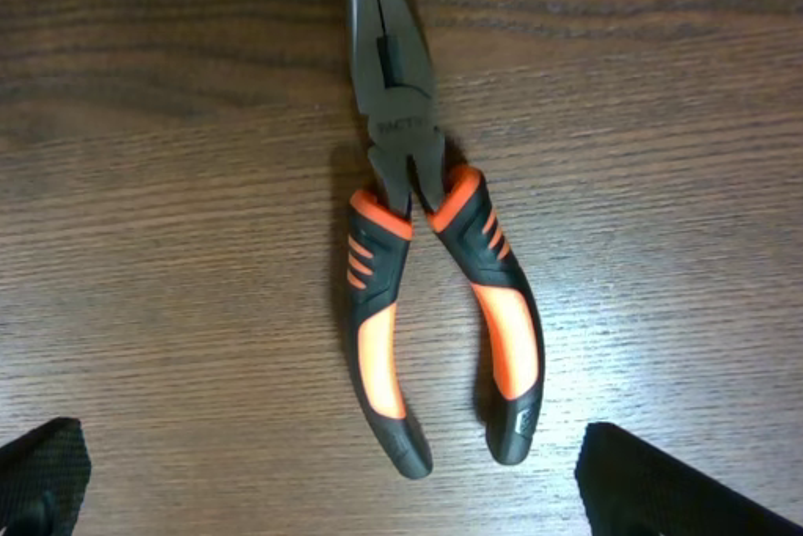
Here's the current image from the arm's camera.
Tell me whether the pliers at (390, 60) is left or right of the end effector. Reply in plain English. I'm going with right.
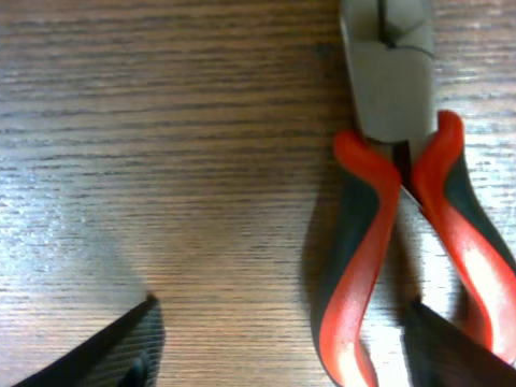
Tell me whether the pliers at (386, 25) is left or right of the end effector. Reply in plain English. I'm going with right.
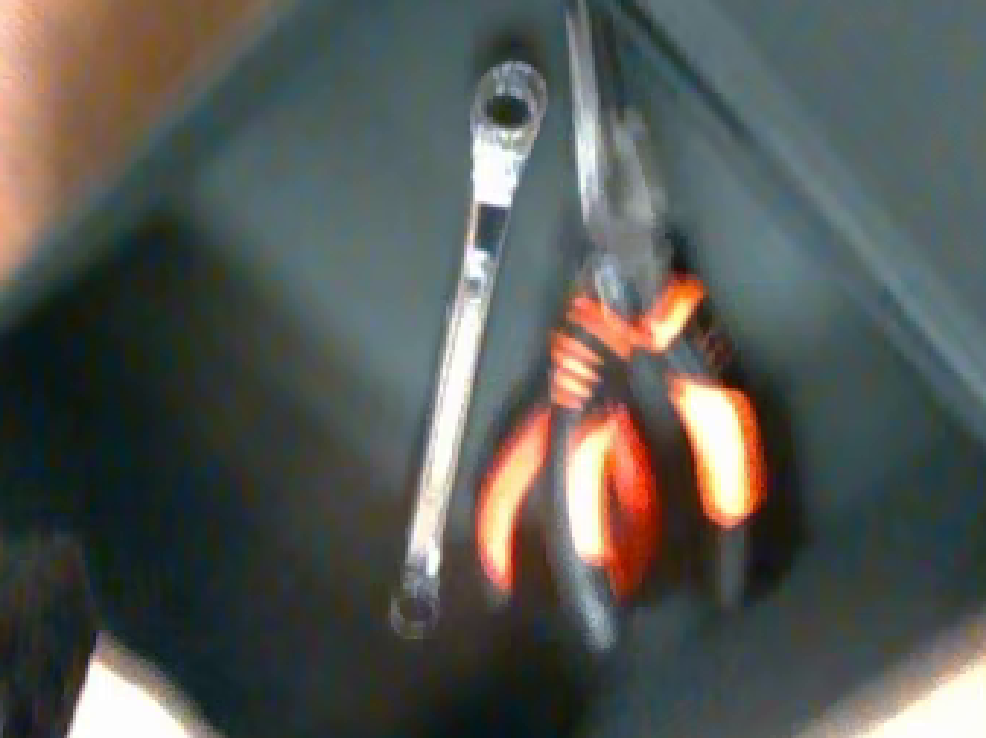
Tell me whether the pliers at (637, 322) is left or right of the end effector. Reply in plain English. I'm going with right.
